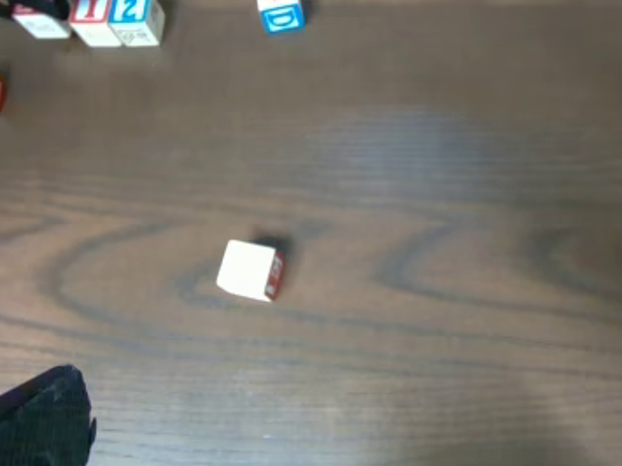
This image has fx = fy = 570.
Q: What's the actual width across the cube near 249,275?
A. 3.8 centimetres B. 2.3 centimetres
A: A
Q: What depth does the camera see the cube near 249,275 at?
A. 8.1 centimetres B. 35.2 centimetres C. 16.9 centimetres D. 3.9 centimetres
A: B
